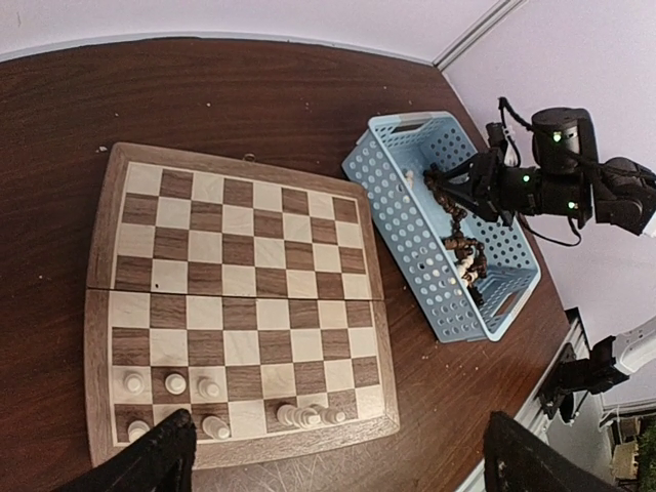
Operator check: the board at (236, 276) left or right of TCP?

left

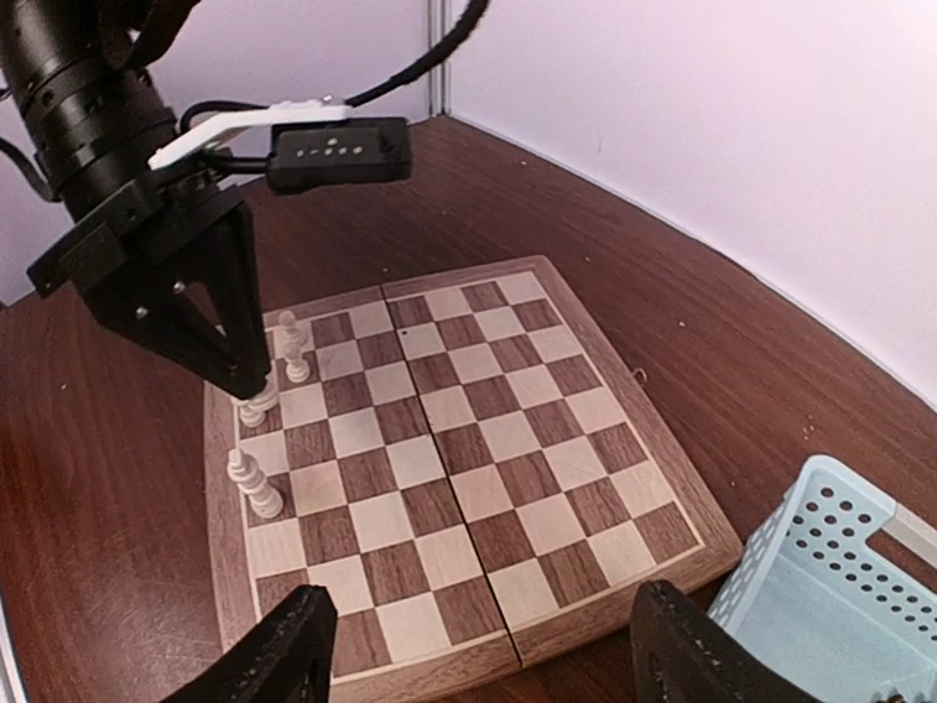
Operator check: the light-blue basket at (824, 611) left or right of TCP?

right

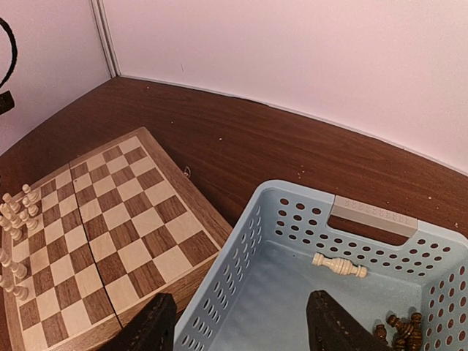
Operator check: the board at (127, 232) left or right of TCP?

left

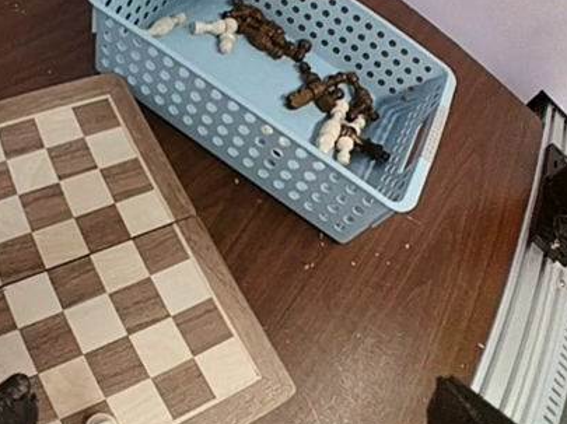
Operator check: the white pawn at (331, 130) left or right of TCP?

right

